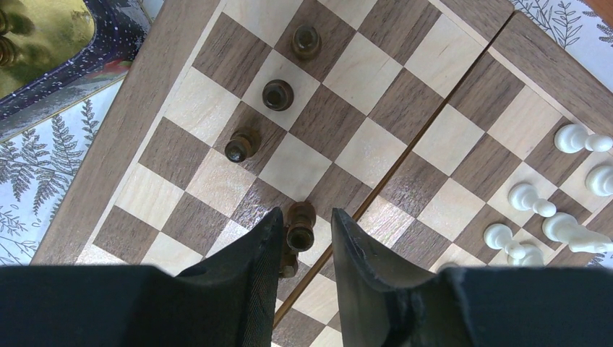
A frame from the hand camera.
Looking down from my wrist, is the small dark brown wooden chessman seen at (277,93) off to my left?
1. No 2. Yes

2

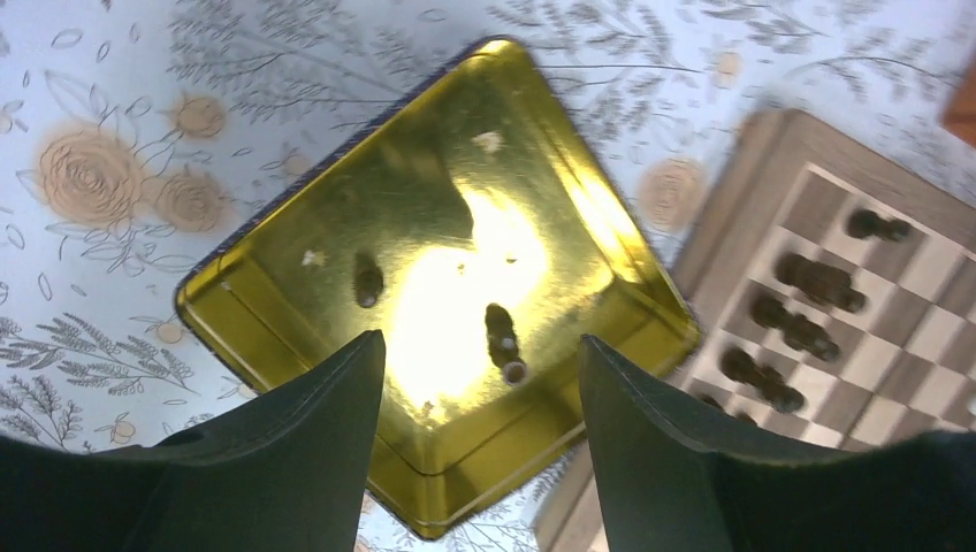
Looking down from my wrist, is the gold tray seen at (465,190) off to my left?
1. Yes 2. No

1

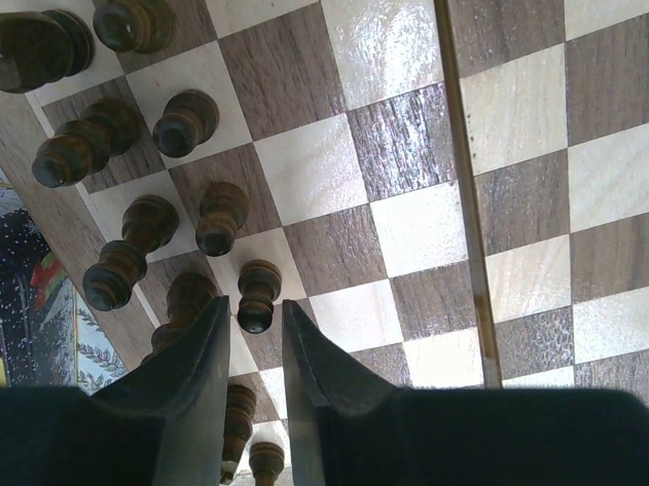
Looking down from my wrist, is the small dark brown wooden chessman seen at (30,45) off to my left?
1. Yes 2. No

1

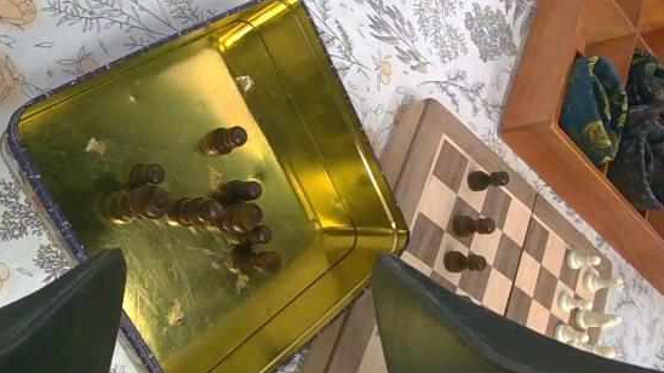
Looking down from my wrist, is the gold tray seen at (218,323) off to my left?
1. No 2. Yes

2

